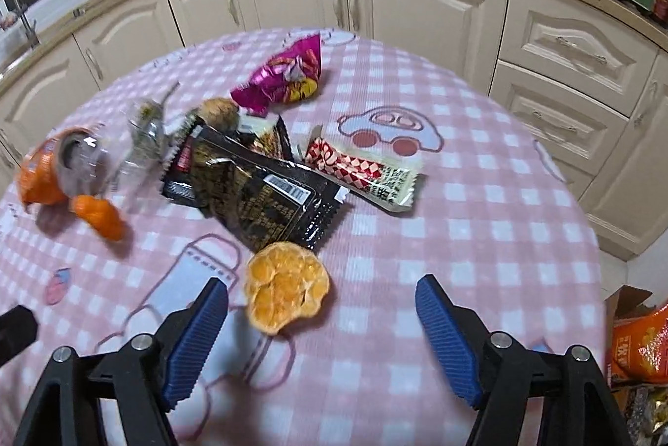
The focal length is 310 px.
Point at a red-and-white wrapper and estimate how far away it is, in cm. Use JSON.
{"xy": [359, 172], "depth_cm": 15.3}
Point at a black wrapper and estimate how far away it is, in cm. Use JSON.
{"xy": [260, 188], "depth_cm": 13.9}
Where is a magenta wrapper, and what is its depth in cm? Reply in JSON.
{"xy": [286, 76], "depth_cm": 19.9}
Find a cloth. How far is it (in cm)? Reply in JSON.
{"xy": [345, 414], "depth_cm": 9.5}
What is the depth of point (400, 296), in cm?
12.2
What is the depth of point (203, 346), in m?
0.086
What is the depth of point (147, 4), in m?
0.858
